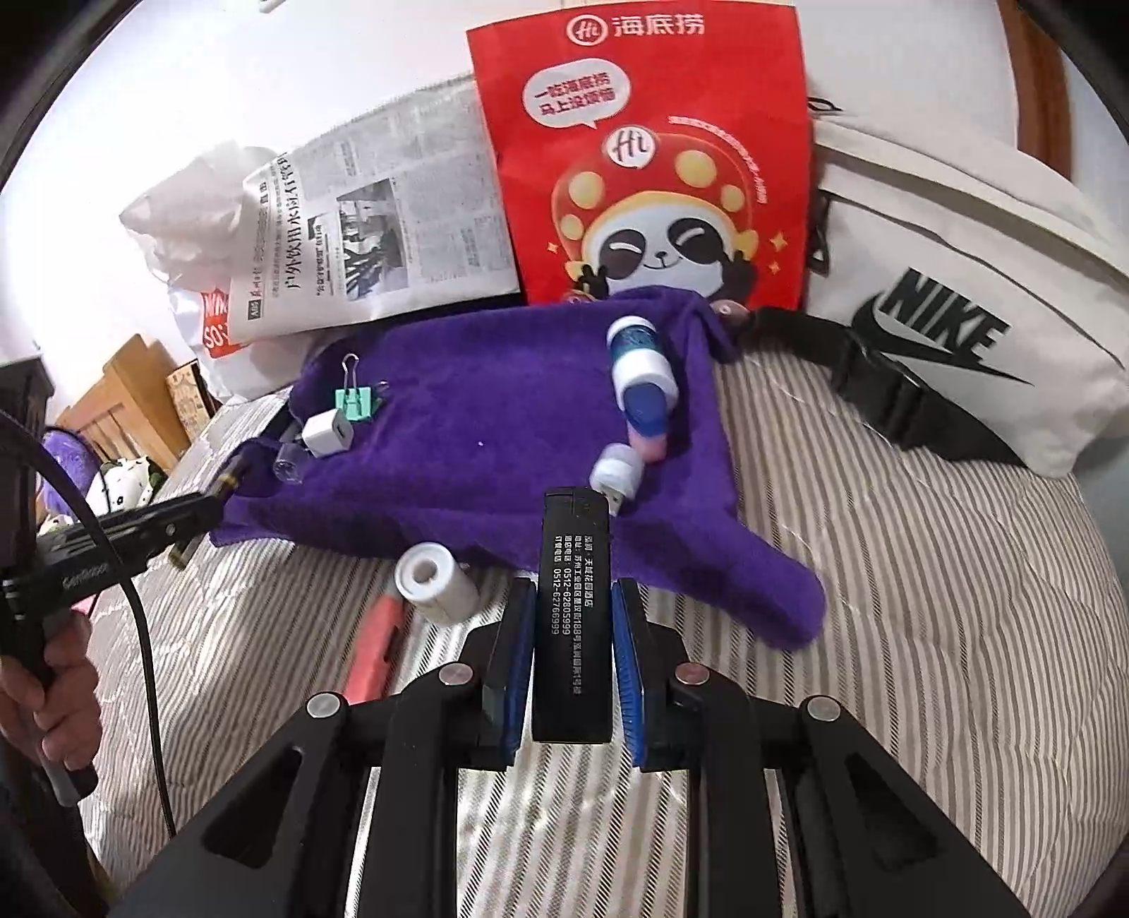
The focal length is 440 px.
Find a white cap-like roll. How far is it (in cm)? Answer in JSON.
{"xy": [434, 583], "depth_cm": 17.3}
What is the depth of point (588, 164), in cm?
24.9
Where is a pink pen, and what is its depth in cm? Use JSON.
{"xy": [377, 647], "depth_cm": 17.5}
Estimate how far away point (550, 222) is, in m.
0.287
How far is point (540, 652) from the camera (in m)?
0.108
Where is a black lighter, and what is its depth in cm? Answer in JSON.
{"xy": [574, 615], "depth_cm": 11.4}
